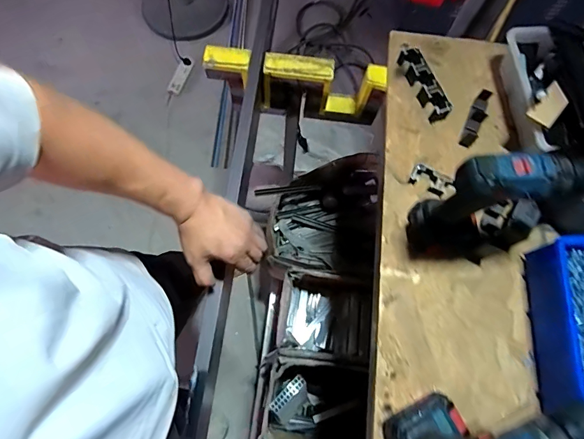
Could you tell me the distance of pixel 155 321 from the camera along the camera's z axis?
496 millimetres

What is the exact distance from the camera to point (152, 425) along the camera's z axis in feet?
1.241

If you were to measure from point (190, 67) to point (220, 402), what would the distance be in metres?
1.400

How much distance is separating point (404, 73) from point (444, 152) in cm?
16.3

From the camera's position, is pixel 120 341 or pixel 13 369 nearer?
pixel 13 369

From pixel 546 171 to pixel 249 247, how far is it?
13.93 inches

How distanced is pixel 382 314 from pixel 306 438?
26.25 inches

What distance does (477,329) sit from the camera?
0.549m

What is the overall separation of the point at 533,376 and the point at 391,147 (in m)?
0.392

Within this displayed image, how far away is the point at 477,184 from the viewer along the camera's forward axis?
39.4cm

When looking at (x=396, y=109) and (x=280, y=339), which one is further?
(x=280, y=339)

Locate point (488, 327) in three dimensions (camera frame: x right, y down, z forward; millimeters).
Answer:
(282, 155, 551)

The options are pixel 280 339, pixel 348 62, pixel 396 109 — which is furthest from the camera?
pixel 348 62

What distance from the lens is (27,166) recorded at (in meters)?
0.278

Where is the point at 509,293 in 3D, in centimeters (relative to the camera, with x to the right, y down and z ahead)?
(32.0, 10.8, 56.4)

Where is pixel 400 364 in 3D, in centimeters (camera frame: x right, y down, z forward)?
(14.8, 19.9, 52.6)

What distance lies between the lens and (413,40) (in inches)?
27.86

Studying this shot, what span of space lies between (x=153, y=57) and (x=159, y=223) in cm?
79.6

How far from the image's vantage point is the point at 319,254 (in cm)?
116.5

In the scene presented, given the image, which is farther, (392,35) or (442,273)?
(392,35)

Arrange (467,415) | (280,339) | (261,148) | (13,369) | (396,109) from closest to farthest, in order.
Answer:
(13,369)
(467,415)
(396,109)
(280,339)
(261,148)

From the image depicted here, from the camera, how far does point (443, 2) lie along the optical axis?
145.0 cm

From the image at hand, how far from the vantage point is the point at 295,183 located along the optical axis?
3.601 ft
